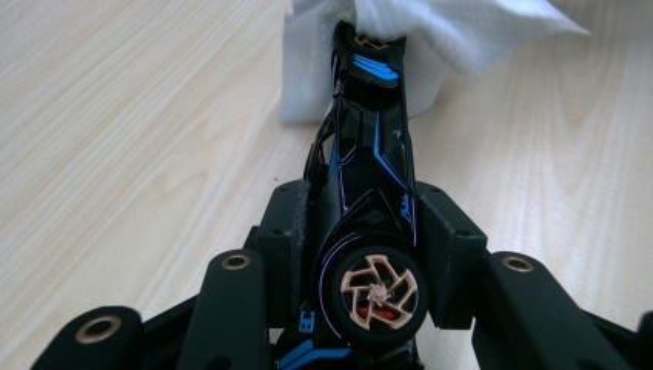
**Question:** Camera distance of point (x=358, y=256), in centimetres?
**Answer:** 7.5 centimetres.

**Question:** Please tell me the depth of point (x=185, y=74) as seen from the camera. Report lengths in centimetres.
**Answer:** 22.1 centimetres.

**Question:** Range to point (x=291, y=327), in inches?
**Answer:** 3.0 inches.

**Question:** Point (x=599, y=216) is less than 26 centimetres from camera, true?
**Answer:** Yes.

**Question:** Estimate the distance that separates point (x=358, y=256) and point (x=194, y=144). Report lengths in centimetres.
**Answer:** 14.6 centimetres.

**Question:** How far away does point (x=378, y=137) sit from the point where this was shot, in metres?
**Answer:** 0.097 metres.

